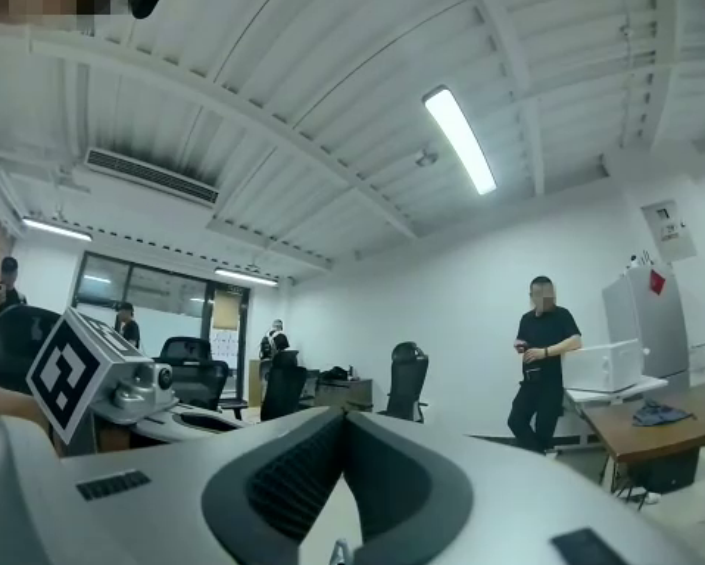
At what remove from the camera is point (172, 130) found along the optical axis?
1.420 metres

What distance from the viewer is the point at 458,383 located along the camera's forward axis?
2.290 metres

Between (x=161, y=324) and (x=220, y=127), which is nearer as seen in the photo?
(x=220, y=127)

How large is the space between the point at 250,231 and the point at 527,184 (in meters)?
3.758

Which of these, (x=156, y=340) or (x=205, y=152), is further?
(x=156, y=340)

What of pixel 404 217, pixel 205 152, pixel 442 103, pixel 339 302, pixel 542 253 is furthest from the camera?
pixel 339 302

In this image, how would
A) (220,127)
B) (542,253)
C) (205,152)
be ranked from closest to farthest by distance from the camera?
(220,127), (205,152), (542,253)

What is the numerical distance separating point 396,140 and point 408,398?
219.2cm

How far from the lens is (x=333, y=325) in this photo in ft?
12.521

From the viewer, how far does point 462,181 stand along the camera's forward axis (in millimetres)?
2307

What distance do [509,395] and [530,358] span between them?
100.0cm

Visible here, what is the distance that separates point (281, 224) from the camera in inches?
120.07

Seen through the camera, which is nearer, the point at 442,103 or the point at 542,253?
the point at 442,103

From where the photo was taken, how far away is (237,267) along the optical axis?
14.016ft

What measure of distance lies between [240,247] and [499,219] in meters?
3.880

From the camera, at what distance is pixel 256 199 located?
249.7 cm

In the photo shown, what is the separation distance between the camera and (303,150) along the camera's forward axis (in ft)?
5.685

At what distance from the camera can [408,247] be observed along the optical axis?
3.205 metres

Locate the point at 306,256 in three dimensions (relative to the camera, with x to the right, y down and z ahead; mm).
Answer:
(-791, -453, 3815)

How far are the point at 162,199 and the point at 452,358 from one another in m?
3.606

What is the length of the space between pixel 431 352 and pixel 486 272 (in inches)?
45.38

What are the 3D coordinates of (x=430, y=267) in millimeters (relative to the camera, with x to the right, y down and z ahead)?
(1040, -213, 2902)

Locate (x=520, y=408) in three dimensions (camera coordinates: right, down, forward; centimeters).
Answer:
(129.2, 92.9, 132.3)
